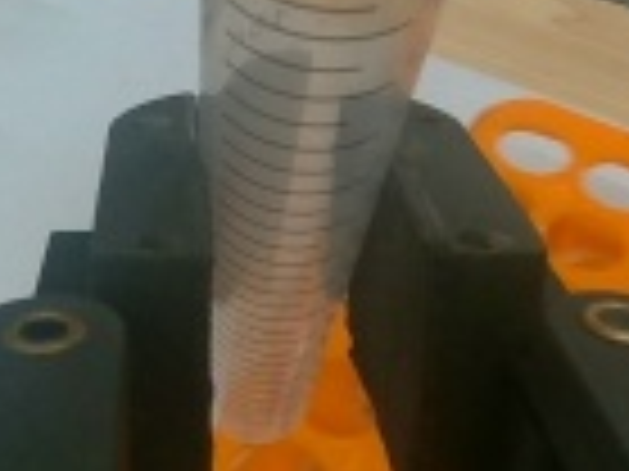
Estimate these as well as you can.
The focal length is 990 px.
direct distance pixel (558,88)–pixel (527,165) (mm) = 138
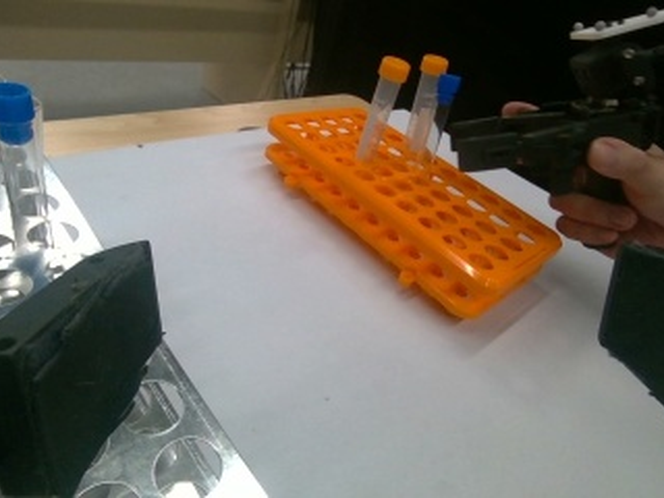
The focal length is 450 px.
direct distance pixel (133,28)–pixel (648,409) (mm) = 1632
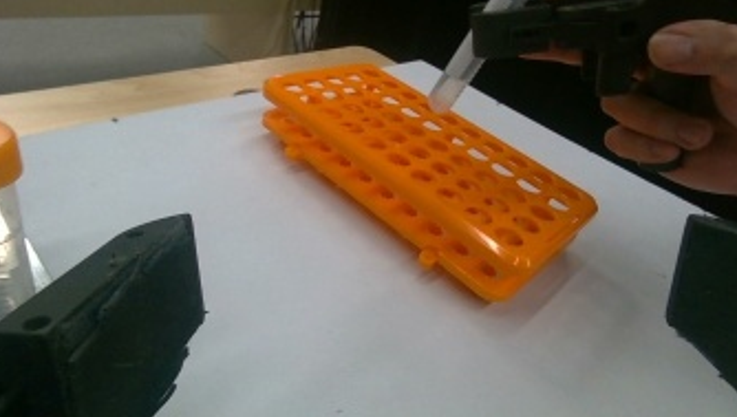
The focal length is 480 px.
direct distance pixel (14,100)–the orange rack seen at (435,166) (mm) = 348
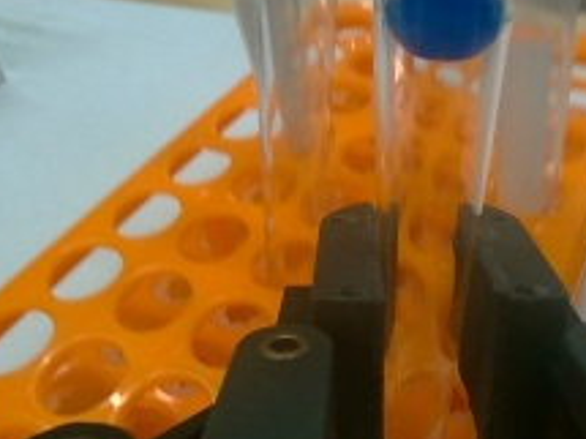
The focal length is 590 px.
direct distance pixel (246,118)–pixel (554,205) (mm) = 99
